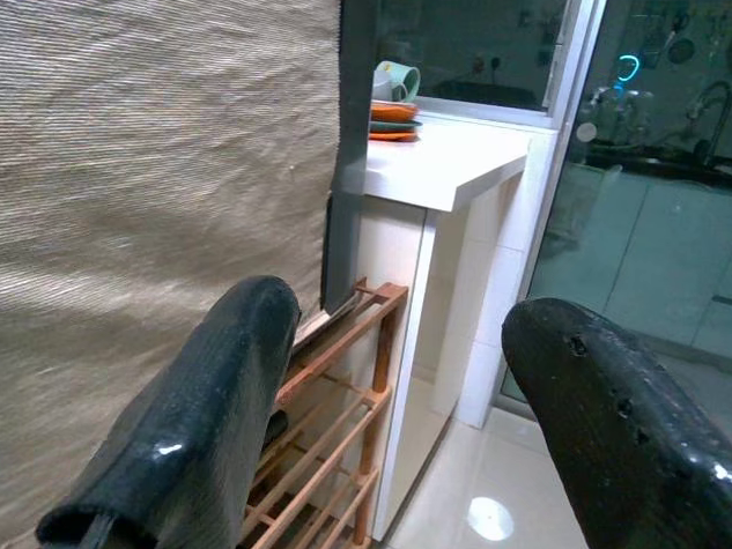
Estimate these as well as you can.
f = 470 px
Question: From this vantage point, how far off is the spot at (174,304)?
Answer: 29.3 cm

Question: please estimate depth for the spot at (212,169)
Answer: 29.1 cm

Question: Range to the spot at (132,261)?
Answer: 26.0 cm

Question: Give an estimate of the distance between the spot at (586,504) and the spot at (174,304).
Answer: 27.1 cm

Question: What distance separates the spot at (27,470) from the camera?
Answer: 24.3 cm

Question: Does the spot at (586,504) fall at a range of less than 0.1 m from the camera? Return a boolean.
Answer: true

